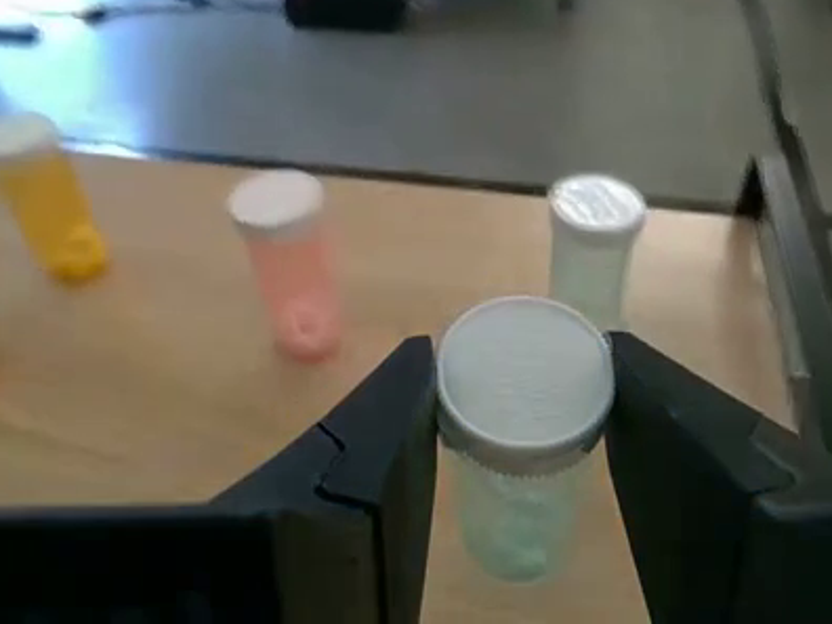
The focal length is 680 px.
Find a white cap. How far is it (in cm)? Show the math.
Pixel: (522, 354)
Edges: (525, 297), (525, 473)
Size in the image = 473 - 297 = 176 px
Physical size ≈ 2.6 cm
Depth = focal length × physical size / size in the image = 680 × 2.6 / 176 = 10.0 cm
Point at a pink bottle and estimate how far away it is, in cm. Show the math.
Pixel: (280, 196)
Edges: (255, 270), (330, 260)
Size in the image = √((330 - 255)² + (270 - 260)²) = 76 px
Physical size ≈ 2.2 cm
Depth = focal length × physical size / size in the image = 680 × 2.2 / 76 = 19.7 cm
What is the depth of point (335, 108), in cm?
229.4
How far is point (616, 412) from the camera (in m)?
0.09
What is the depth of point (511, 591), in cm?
17.0
